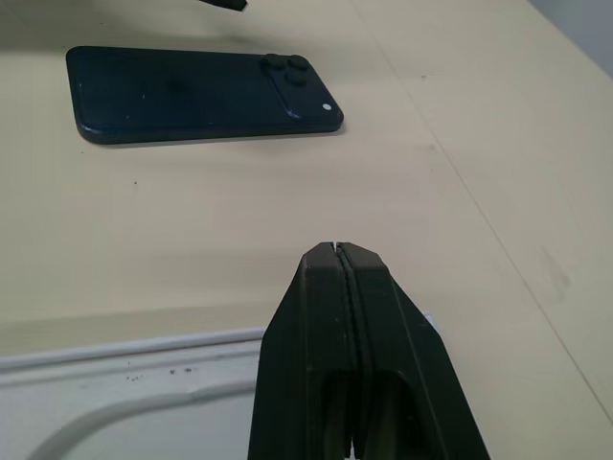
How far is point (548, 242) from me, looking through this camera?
25.9 centimeters

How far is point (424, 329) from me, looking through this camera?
6.7 centimeters

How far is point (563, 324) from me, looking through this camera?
21.7 centimeters

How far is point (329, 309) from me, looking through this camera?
6.7 centimeters

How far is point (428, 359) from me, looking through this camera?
6.2 centimeters

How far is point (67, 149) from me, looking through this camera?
19.1 centimeters

